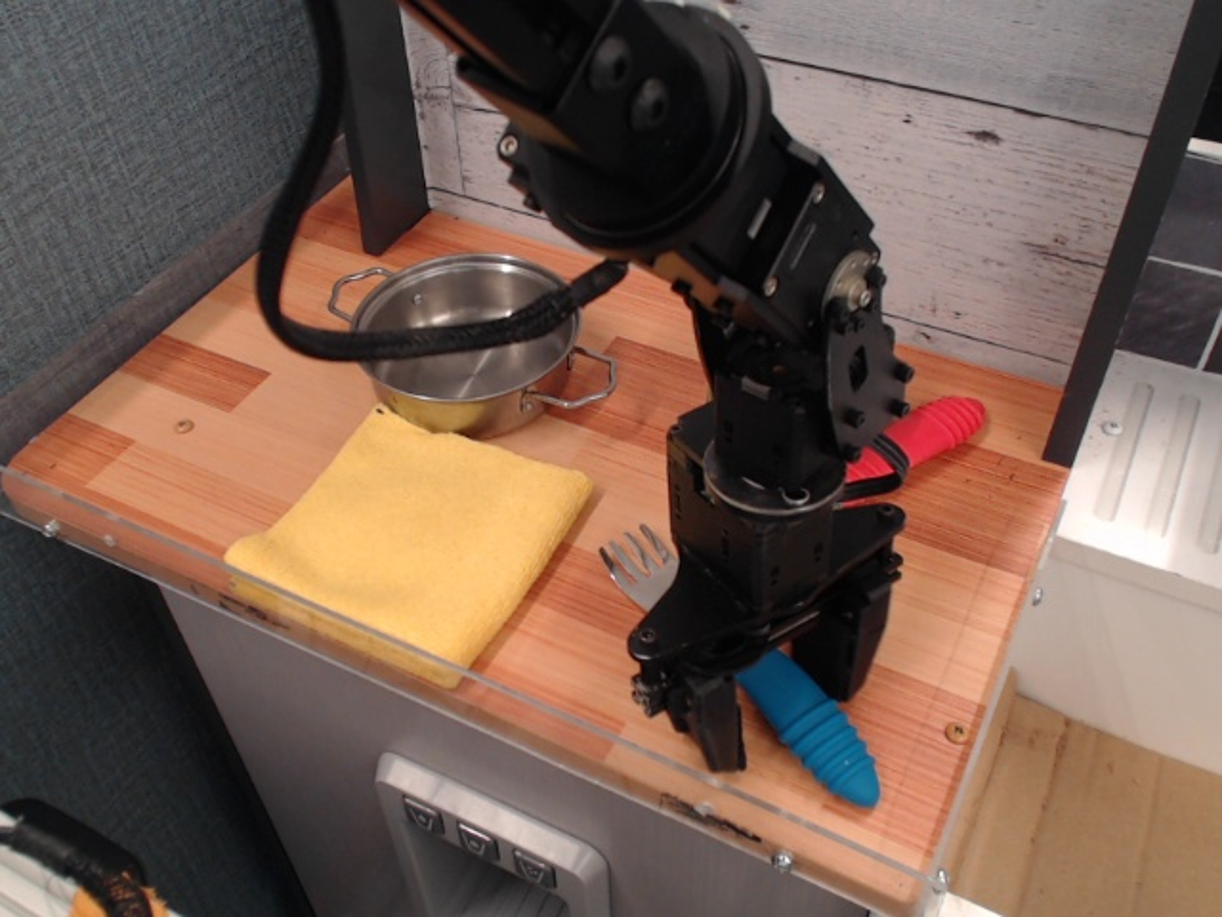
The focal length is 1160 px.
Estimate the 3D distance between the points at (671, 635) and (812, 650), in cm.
8.3
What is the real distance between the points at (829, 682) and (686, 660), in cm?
7.8
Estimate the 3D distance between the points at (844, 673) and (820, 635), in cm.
1.5
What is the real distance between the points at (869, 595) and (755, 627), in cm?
3.8
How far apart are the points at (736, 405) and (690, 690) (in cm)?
9.2
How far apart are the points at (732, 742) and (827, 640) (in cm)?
5.0
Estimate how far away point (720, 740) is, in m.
0.363
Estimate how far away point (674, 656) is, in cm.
34.7
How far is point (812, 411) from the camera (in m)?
0.297
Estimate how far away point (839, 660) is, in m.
0.388
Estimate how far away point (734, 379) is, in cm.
30.3
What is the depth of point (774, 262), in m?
0.249
